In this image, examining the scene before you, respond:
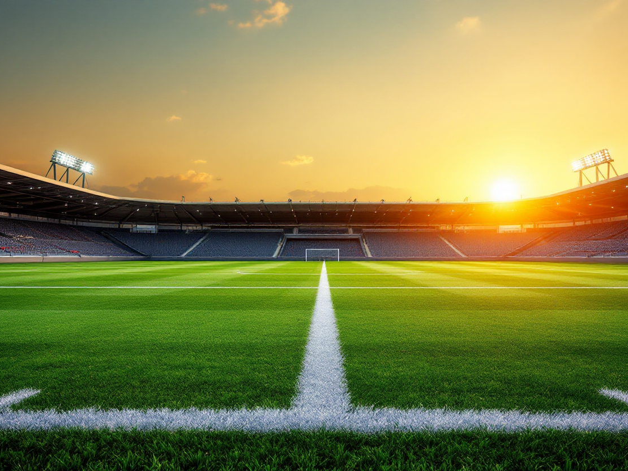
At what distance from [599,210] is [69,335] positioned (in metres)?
50.6

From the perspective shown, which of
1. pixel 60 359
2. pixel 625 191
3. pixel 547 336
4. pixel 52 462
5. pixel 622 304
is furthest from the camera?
pixel 625 191

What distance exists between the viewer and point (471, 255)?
130 feet

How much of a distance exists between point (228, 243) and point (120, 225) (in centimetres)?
1709

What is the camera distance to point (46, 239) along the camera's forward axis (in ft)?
112

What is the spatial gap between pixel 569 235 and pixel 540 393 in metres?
48.3

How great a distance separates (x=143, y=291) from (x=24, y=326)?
3.49 meters

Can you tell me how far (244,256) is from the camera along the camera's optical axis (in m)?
40.5

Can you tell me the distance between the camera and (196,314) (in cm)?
458

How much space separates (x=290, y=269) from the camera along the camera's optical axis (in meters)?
17.5

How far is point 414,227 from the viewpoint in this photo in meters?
48.6

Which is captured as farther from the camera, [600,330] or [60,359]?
[600,330]

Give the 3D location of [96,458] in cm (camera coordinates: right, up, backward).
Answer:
(-95, -97, -137)

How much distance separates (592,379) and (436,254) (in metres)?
40.8

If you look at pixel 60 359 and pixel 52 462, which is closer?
pixel 52 462

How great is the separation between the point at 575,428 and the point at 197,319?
3984 mm

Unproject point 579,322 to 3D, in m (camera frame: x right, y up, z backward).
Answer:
(3.39, -1.12, -3.87)

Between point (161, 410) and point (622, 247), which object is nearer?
point (161, 410)

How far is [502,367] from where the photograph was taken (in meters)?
2.35

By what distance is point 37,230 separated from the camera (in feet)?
118

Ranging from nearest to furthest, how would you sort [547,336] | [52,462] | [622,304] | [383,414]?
[52,462], [383,414], [547,336], [622,304]

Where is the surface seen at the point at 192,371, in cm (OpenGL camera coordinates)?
(-91, -102, -235)

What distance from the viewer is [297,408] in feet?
5.81
